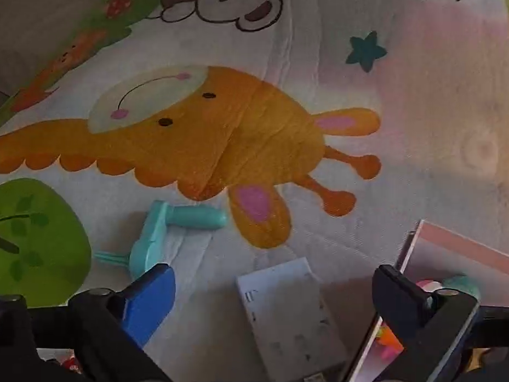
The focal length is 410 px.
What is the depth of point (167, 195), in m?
0.323
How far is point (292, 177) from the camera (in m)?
0.338
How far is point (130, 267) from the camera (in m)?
0.253
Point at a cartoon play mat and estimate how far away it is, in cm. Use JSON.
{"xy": [322, 89], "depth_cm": 42.5}
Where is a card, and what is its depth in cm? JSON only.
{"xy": [292, 324], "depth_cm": 23.7}
